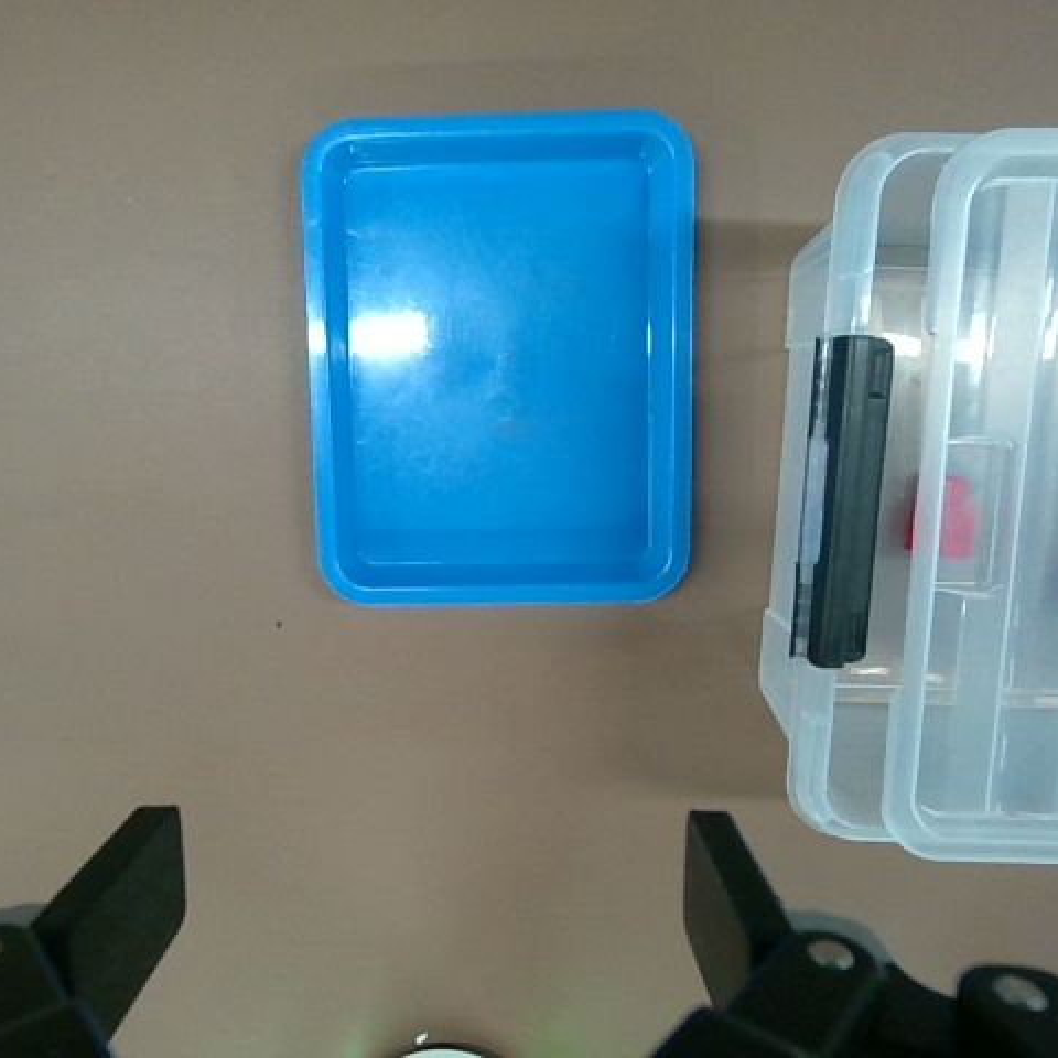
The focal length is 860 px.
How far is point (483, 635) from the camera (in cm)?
64.5
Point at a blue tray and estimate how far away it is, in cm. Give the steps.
Location: (497, 263)
Edges: (497, 118), (504, 602)
Apparent span = √((504 - 497)² + (602 - 118)²) = 484 px
Real span ≈ 33.0 cm
Distance = focal length · real span / apparent span = 860 · 33.0 / 484 = 58.6 cm
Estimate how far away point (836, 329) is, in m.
0.45
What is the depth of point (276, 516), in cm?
63.5
